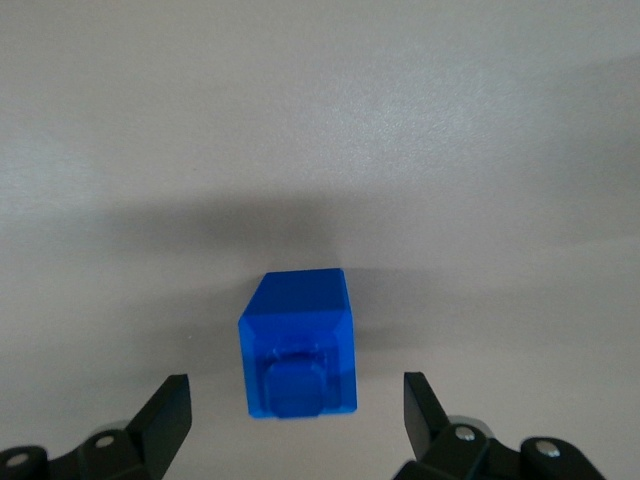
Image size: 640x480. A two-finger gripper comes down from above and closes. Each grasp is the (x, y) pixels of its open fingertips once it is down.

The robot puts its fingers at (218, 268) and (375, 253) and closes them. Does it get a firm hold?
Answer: No

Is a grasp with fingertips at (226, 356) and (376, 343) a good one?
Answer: Yes

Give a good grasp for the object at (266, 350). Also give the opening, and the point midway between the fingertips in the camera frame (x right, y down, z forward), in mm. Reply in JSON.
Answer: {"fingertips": [[224, 351], [376, 343]], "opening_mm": 67, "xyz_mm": [-11, 47, 170]}

